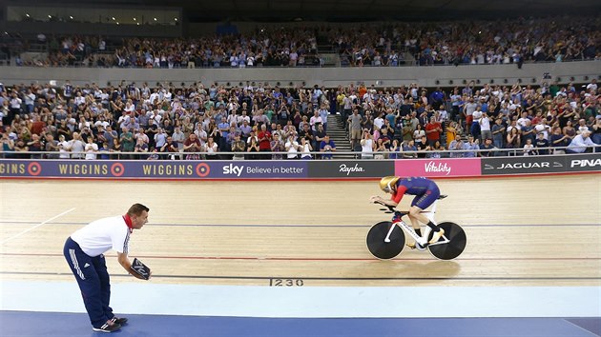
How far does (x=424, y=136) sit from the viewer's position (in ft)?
53.4

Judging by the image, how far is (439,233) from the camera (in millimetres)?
6930

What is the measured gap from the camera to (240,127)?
1656 cm

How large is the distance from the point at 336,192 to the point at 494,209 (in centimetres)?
412

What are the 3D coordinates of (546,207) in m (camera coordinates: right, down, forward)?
(5.22, 0.82, 10.68)

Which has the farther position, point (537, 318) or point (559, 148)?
point (559, 148)

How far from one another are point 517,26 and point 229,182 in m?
18.2

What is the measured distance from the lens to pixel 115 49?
2480 cm

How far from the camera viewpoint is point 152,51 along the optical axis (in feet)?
78.4

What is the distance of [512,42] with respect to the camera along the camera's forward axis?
943 inches

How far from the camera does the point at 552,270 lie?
21.8 ft

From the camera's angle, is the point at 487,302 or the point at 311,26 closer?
the point at 487,302

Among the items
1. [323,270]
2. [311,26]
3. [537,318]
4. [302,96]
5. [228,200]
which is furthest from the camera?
[311,26]

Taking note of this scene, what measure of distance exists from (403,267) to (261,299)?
2191 mm

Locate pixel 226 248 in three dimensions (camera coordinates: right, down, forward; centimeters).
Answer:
(-116, 126, 789)

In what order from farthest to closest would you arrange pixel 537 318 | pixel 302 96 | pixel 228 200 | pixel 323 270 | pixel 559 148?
pixel 302 96 → pixel 559 148 → pixel 228 200 → pixel 323 270 → pixel 537 318

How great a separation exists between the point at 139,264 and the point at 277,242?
12.6ft

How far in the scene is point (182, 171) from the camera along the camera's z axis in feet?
52.1

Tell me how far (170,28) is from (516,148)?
731 inches

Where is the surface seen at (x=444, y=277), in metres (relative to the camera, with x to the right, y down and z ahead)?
(1.85, 1.41, 6.48)

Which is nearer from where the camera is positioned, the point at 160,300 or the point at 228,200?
the point at 160,300

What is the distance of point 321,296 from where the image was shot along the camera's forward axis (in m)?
5.75

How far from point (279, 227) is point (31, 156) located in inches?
441
